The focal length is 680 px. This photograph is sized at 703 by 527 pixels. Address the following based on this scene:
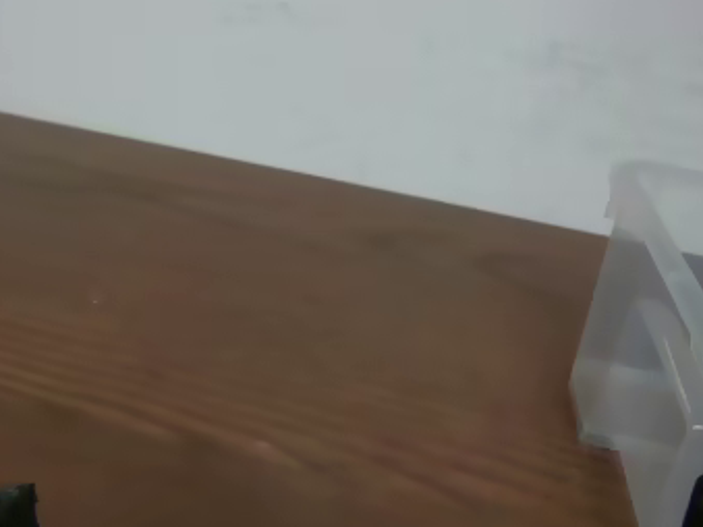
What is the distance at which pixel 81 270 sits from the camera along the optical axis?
0.442 m

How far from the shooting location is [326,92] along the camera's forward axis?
0.601 m

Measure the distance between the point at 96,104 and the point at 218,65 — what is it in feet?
0.432

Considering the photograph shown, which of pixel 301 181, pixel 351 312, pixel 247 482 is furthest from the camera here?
pixel 301 181

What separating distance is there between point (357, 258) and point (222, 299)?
11.8 centimetres

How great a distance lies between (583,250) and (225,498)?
40.4 centimetres

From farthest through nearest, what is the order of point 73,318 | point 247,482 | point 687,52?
point 687,52 > point 73,318 > point 247,482

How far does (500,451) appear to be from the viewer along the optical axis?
35.5cm

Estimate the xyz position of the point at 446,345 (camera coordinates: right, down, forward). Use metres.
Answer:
(0.061, 0.053, 0.432)

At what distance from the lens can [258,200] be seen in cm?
57.5

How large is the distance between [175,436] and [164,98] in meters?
0.392

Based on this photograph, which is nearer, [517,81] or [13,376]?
[13,376]

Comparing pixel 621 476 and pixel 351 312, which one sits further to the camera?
pixel 351 312

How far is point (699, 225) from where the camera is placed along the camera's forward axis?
0.376 metres

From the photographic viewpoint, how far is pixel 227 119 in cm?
62.8

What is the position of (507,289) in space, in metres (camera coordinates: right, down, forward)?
(0.117, 0.020, 0.508)

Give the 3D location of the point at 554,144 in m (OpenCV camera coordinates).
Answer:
(0.177, -0.103, 0.588)

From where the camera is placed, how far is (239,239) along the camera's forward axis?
0.510 metres

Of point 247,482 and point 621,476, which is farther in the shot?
point 621,476

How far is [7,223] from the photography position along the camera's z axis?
48.0cm

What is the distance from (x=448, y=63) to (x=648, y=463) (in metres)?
0.363

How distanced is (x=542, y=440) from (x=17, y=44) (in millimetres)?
577

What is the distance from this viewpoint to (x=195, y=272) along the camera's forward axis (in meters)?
0.461
